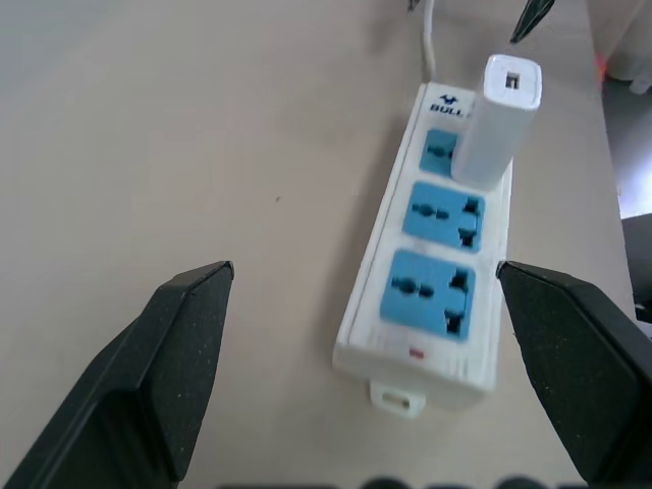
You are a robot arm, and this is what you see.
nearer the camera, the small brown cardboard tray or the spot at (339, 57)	small brown cardboard tray not visible
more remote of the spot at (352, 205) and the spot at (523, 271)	spot at (352, 205)
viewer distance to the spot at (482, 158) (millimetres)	178
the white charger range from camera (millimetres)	163
